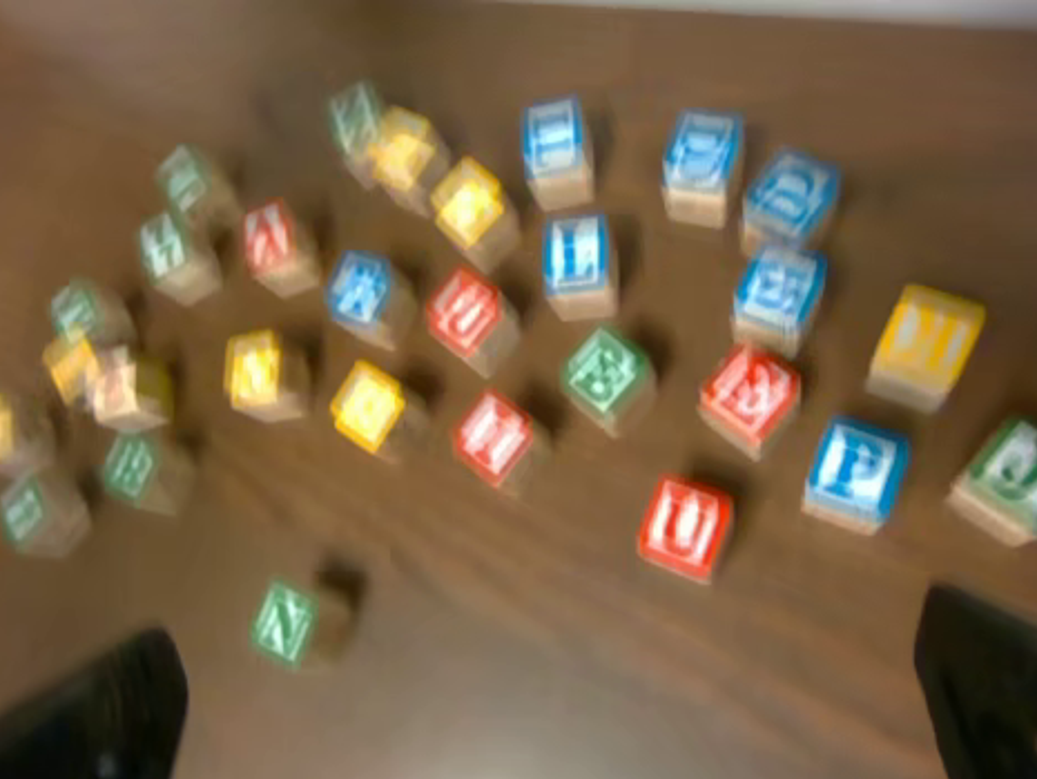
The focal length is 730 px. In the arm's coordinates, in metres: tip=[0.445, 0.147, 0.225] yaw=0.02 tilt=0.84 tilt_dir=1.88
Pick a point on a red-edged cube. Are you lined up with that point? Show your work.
Red-edged cube: at (690, 514)
Where the gripper would land if lowered vertically: (696, 671)
Gap right in the image: about 0.005 m
Gap up in the image: about 0.060 m
Image right, in the arm's axes = (cos(yaw), sin(yaw)) = (cos(0.02), sin(0.02)) = (1.000, 0.020)
Image up, in the arm's axes = (-sin(yaw), cos(yaw)) = (-0.020, 1.000)
Move = gap right * image right + gap up * image up = 0.005 * (1.000, 0.020) + 0.060 * (-0.020, 1.000) = (0.004, 0.060) m
Goal = tip + move = (0.445, 0.147) + (0.004, 0.060) = (0.449, 0.207) m
Distance to move = sqrt(0.004^2 + 0.060^2) = 0.060 m
Lined up (within 0.02 m)? 0.060 >= 0.02, so no
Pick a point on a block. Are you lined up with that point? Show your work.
Block: at (937, 322)
Where the gripper would land if lowered vertically: (696, 671)
Gap right in the image: about 0.108 m
Gap up in the image: about 0.130 m
Image right, in the arm's axes = (cos(yaw), sin(yaw)) = (cos(0.02), sin(0.02)) = (1.000, 0.020)
Image up, in the arm's axes = (-sin(yaw), cos(yaw)) = (-0.020, 1.000)
Move = gap right * image right + gap up * image up = 0.108 * (1.000, 0.020) + 0.130 * (-0.020, 1.000) = (0.105, 0.132) m
Goal = tip + move = (0.445, 0.147) + (0.105, 0.132) = (0.550, 0.279) m
Distance to move = sqrt(0.105^2 + 0.132^2) = 0.169 m
Lined up (within 0.02 m)? 0.169 >= 0.02, so no
